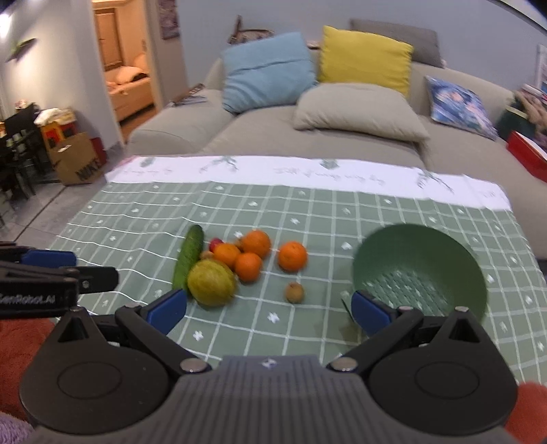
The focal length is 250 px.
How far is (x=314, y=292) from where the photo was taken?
357 mm

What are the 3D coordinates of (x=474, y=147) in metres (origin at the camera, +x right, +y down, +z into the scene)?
(0.755, -0.310, 0.692)

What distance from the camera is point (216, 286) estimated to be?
0.322m

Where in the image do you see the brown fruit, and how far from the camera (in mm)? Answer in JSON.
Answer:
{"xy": [295, 292], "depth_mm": 338}

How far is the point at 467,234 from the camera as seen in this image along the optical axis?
1.339ft

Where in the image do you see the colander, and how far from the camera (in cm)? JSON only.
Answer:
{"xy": [421, 270], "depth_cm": 34.7}

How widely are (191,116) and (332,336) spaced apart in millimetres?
907

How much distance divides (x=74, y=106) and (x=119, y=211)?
81.63 inches

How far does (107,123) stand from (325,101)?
2.066 metres

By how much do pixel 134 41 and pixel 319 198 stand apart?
5.354m

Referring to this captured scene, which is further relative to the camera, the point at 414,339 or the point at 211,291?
the point at 211,291

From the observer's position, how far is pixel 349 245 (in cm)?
41.8

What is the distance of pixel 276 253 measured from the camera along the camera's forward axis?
0.419 metres

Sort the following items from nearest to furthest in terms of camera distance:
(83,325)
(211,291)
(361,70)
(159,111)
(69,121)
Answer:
(83,325)
(211,291)
(361,70)
(69,121)
(159,111)

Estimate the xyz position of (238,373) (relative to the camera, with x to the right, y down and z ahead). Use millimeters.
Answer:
(-8, 33, 53)

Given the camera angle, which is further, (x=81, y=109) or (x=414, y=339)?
(x=81, y=109)

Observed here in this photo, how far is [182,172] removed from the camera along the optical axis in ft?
2.177

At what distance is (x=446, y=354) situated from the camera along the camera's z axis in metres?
0.052

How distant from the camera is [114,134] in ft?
6.452
